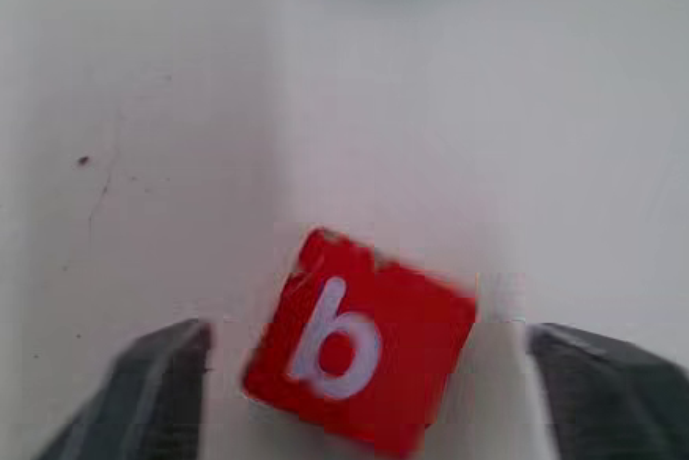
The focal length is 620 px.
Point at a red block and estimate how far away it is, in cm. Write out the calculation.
Position in the image: (365, 333)
Edge pixels: (278, 307), (443, 383)
Apparent size = √((443 − 278)² + (383 − 307)²) = 182 px
Real size ≈ 2.9 cm
Depth = focal length × real size / apparent size = 620 × 2.9 / 182 = 9.9 cm
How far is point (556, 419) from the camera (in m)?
0.09
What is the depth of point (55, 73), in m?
0.12
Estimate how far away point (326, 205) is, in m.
0.12
